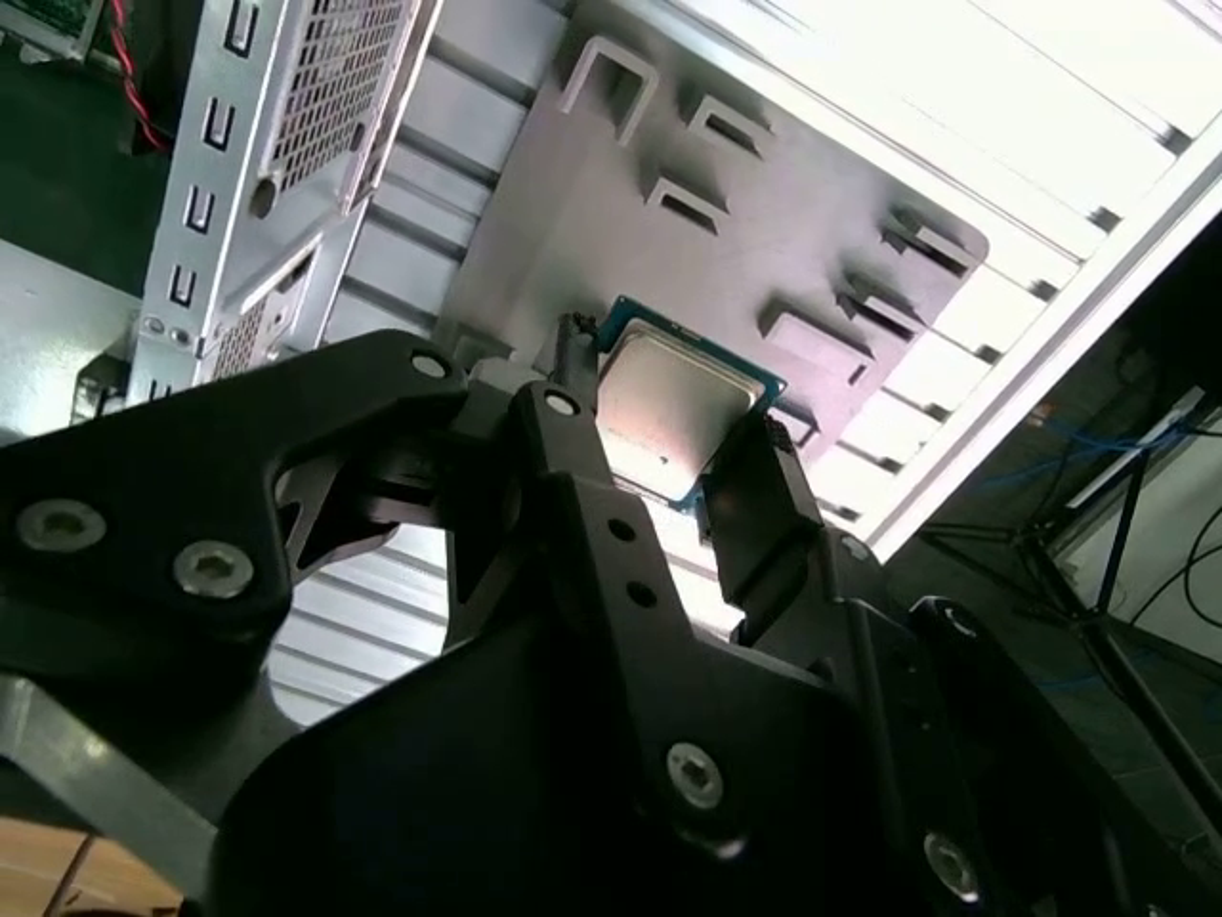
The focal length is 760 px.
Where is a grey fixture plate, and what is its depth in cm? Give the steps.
Position in the image: (732, 220)
Edges: (508, 164), (902, 356)
Size in the image = √((902 - 508)² + (356 - 164)²) = 438 px
Actual size ≈ 21.5 cm
Distance from the camera = focal length × actual size / size in the image = 760 × 21.5 / 438 = 37.3 cm
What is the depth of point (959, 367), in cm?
39.6
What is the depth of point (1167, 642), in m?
1.510
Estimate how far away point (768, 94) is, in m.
0.322
